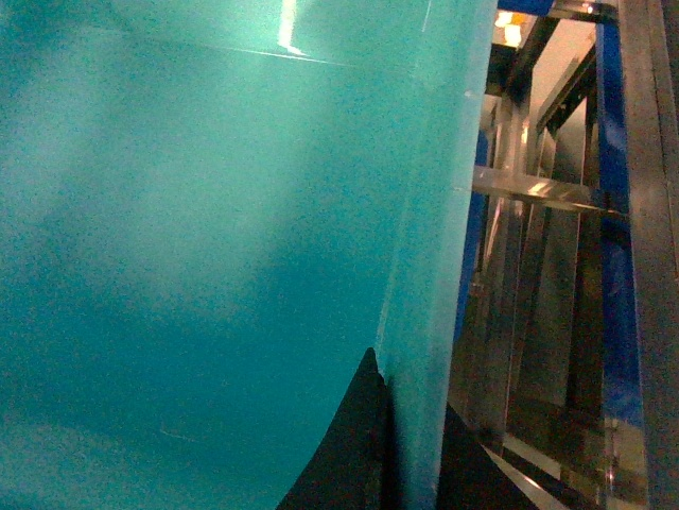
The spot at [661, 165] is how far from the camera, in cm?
The depth is 32.8 centimetres.
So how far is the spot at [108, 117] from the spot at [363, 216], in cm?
They're about 13.4 centimetres apart.
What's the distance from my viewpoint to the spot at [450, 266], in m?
Maybe 0.071 metres.
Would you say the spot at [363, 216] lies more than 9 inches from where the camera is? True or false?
False.
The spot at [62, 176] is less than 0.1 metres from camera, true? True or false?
False.
